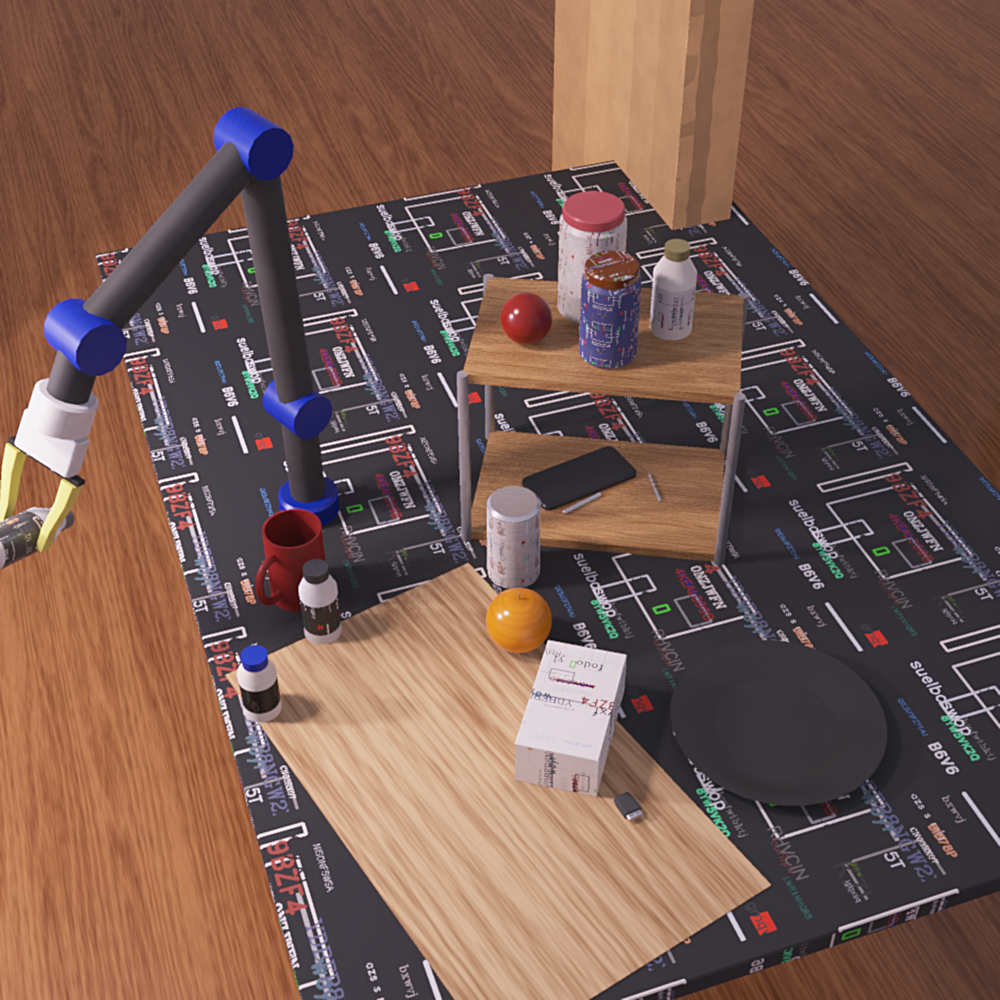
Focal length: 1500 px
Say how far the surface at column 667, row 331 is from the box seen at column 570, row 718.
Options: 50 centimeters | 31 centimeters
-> 50 centimeters
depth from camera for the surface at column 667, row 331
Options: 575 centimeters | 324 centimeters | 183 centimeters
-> 183 centimeters
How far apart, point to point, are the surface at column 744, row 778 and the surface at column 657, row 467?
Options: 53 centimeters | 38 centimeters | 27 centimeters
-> 53 centimeters
